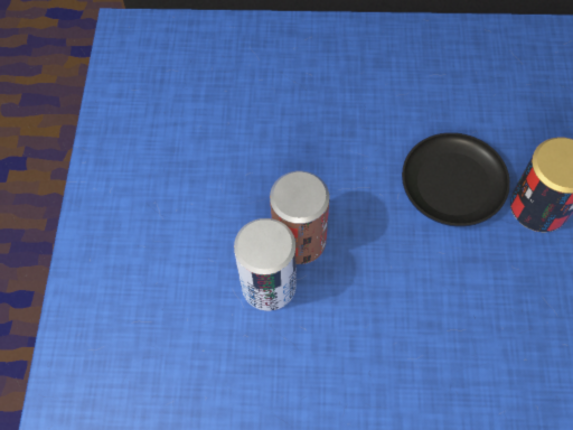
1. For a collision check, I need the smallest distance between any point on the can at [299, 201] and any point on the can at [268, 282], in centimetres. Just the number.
0.4
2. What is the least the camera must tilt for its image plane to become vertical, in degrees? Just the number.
63
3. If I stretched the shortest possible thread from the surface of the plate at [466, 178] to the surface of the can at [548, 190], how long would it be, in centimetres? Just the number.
0.5
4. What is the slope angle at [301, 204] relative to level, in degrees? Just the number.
0
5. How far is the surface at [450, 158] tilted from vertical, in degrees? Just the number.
89
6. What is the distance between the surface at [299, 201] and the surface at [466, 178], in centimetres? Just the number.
26.5
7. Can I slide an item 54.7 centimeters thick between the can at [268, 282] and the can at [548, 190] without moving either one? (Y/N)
N
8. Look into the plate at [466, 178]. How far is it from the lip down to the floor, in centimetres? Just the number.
1.5
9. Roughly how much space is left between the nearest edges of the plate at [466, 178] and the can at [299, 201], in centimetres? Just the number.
11.4
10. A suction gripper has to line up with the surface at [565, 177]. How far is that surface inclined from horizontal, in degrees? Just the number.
0
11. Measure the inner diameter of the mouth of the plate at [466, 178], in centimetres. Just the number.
13.0
